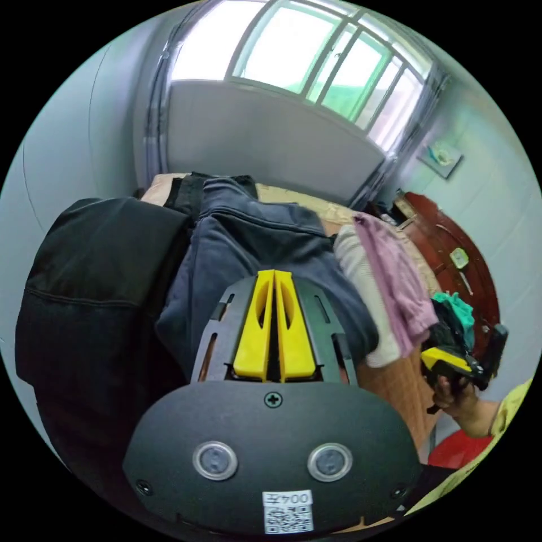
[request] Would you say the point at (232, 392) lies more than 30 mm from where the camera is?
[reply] Yes.
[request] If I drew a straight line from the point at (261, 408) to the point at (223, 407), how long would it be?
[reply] Roughly 14 mm.
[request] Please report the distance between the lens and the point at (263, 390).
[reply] Close to 49 mm.
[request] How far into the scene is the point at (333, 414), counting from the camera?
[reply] Roughly 41 mm from the viewpoint.
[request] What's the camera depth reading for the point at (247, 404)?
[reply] About 45 mm from the camera.
